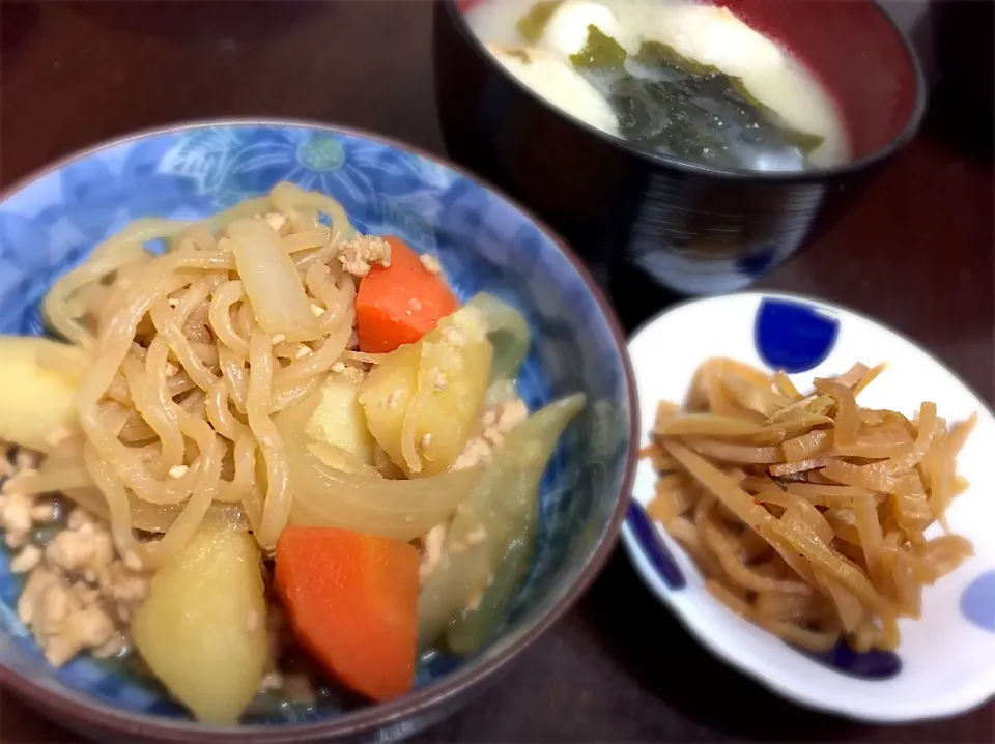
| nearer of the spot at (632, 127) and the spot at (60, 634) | the spot at (60, 634) |
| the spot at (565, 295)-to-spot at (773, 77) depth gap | 0.071 m |
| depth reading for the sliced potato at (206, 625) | 0.249 m |
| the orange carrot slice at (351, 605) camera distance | 0.254 m |
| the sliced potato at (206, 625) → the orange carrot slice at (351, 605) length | 0.030 m |
